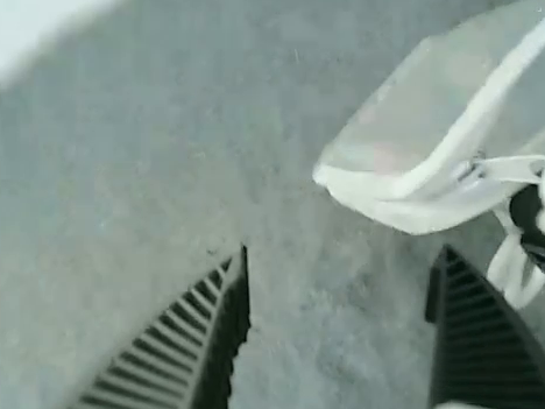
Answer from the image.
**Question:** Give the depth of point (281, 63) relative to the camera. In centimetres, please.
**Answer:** 45

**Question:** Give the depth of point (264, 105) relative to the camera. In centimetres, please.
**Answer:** 44

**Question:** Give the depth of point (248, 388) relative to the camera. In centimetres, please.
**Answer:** 35

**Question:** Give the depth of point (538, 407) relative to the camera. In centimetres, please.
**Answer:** 8

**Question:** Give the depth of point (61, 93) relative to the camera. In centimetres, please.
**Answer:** 54

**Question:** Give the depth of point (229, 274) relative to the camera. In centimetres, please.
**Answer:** 12

